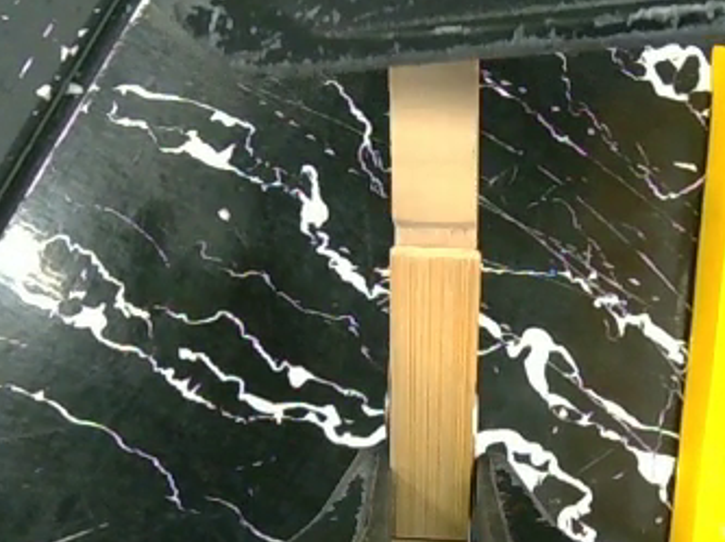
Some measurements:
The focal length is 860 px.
What depth does the camera see the spot at pixel 53,534 at, in centimetres? A rough figure will do. Write numbers in words.
=> Twenty-eight centimetres
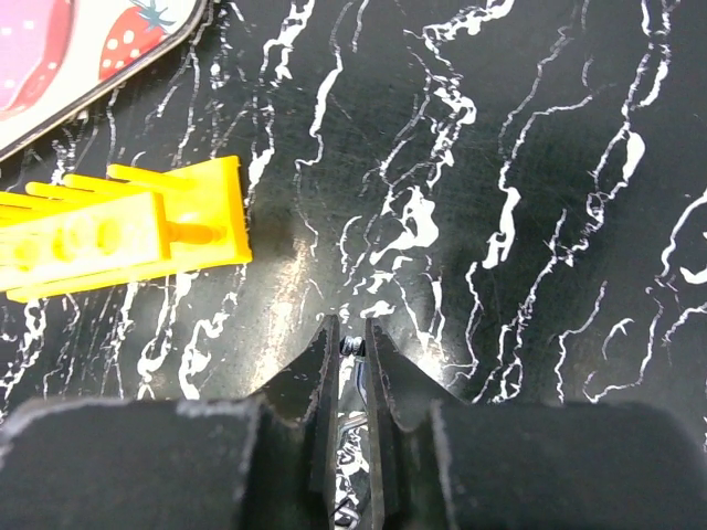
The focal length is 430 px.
What depth does the camera see the spot at pixel 481,387 at, in centimetres? A rough figure will do. Write numbers in words.
=> Twenty-eight centimetres
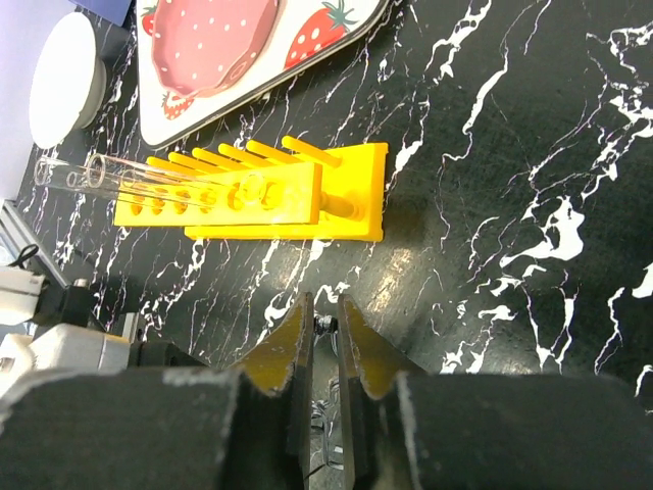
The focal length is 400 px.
What depth does the camera see the spot at pixel 308,325 at, in centimetres? A rough figure will do. Write numbers in words.
=> Eleven centimetres
